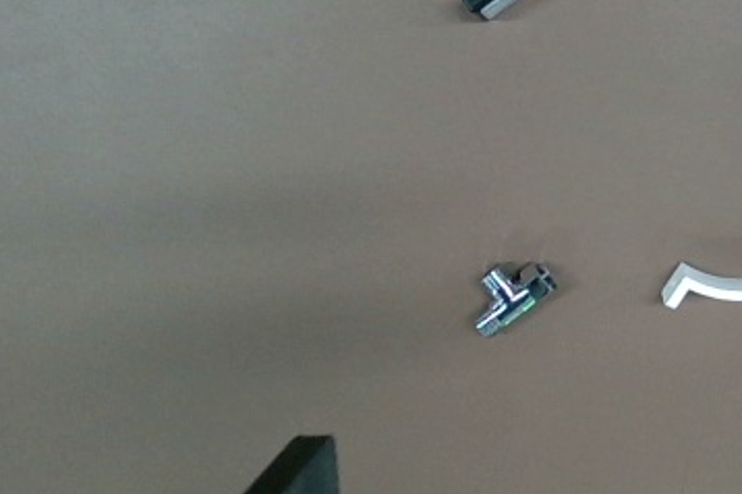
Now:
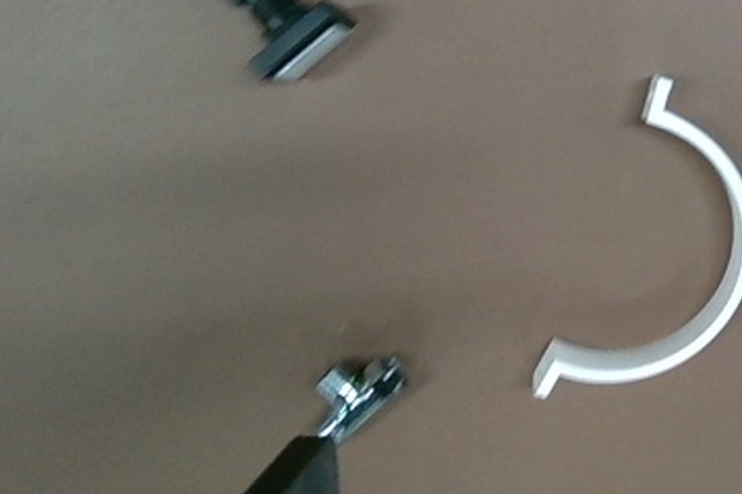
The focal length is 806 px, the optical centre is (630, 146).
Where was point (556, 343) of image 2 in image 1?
[684, 265]
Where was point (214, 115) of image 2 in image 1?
[422, 43]
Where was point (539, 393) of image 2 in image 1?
[669, 305]
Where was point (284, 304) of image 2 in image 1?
[461, 208]
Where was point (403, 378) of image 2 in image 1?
[552, 283]
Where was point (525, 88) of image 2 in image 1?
[679, 40]
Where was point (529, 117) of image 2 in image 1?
[680, 65]
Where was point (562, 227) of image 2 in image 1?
[700, 163]
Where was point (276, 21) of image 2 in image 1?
out of view
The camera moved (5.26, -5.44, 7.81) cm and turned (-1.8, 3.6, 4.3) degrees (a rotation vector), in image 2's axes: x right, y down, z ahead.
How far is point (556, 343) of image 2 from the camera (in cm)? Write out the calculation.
Same point in image 1: (684, 265)
Lens distortion: small
With the camera's turn undone = (684, 265) rotated by (1.8, -3.6, -4.3) degrees = (641, 237)
Parallax in y = 237 - 343 = -106 px
Pixels from centre = 237 - 146 = 91 px
Depth = (focal length * move down - pixels from centre * move ahead) / parallax = (806 * (-5.44) - 91 * 7.81) / (-106) = (-4384.64 - 710.71) / (-106) = -5095.35 / (-106) = 48.1 cm
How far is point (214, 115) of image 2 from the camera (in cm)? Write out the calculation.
Same point in image 1: (422, 43)
Lens distortion: small
With the camera's turn undone = (422, 43) rotated by (1.8, -3.6, -4.3) degrees = (358, 33)
Parallax in x = 358 - 214 = 144 px
Pixels from centre = 358 - 630 = -272 px
Depth = (focal length * move right - pixels from centre * move ahead) / parallax = (806 * 5.26 - (-272) * 7.81) / 144 = (4239.56 - (-2124.32)) / 144 = 6363.88 / 144 = 44.2 cm
